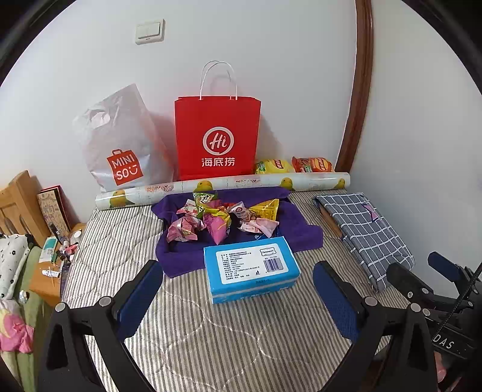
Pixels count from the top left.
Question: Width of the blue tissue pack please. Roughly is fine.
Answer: Maybe 99 mm.

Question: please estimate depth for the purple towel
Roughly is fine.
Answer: 414 mm.

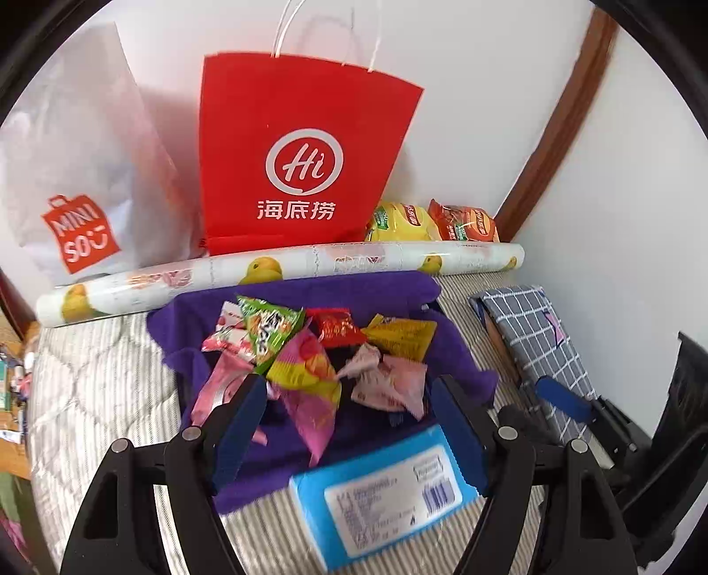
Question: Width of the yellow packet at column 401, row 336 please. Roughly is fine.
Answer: Maybe 43 mm.

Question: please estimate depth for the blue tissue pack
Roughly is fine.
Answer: 179 mm.

